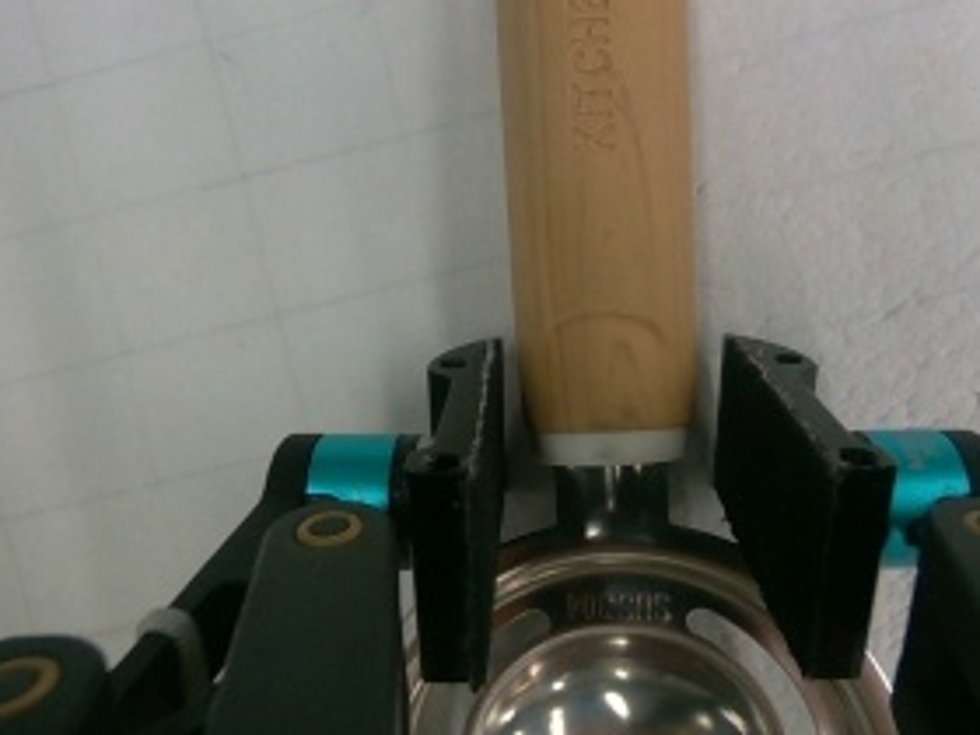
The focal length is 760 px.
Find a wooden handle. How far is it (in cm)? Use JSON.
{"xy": [593, 50], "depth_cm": 8.9}
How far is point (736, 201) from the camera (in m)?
0.10
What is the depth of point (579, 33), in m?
0.09
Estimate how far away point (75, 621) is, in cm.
11.4
